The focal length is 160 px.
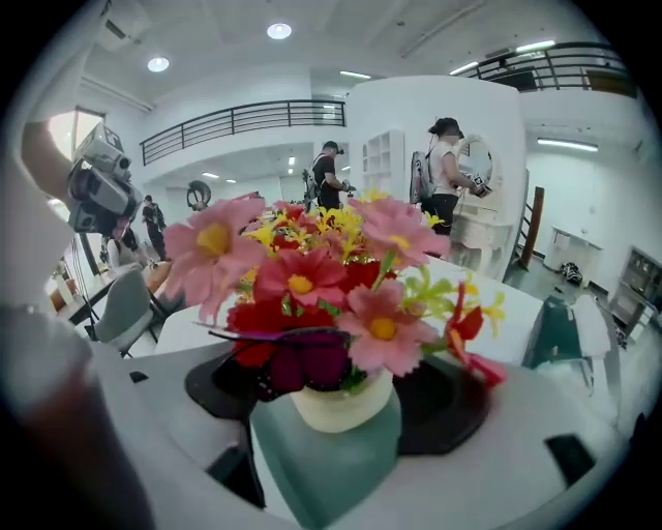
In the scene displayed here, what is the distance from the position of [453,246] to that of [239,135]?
5.023m

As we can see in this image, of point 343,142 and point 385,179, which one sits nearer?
point 385,179

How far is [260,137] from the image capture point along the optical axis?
313.3 centimetres

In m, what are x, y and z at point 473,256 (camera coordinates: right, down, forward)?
(1.571, -0.072, 1.384)

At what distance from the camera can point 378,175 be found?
103.46 inches

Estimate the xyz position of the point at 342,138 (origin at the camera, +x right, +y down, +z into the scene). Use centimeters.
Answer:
(30.5, -335.1, 355.1)

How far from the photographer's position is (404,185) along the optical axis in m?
2.204

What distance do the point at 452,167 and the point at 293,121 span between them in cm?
432.5

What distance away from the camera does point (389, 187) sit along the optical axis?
2254mm

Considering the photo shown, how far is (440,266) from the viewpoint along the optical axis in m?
0.374

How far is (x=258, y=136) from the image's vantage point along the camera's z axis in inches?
122.53

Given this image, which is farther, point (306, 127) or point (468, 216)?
point (306, 127)

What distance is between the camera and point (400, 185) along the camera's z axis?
223.4 cm

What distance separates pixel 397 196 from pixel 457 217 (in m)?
1.314

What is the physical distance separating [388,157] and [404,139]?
1.297 ft

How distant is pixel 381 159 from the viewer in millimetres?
2349

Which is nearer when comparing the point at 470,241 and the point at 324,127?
the point at 470,241

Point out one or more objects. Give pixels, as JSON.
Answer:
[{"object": "pot", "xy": [341, 406]}, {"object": "tray", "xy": [322, 471]}]
